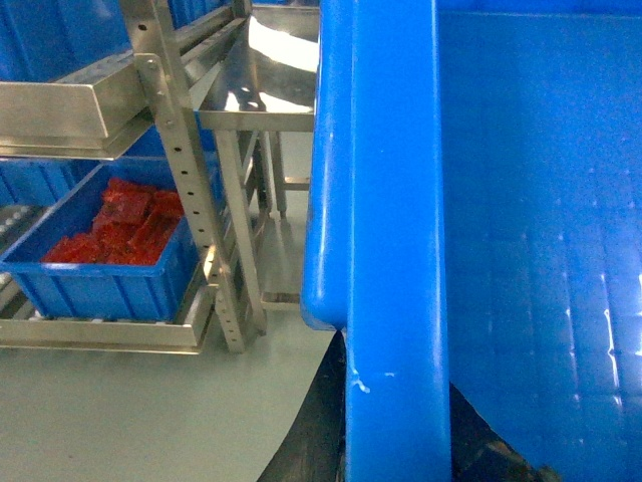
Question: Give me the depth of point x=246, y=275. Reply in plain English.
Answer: Point x=246, y=275 lies at roughly 1077 millimeters from the camera.

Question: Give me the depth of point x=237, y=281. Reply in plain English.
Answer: Point x=237, y=281 lies at roughly 1189 millimeters from the camera.

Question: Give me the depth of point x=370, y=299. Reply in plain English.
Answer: Point x=370, y=299 lies at roughly 64 millimeters from the camera.

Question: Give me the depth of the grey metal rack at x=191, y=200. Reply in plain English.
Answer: The grey metal rack at x=191, y=200 lies at roughly 810 millimeters from the camera.

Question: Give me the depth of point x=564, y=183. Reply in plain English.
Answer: Point x=564, y=183 lies at roughly 236 millimeters from the camera.

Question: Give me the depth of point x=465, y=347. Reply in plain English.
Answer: Point x=465, y=347 lies at roughly 201 millimeters from the camera.

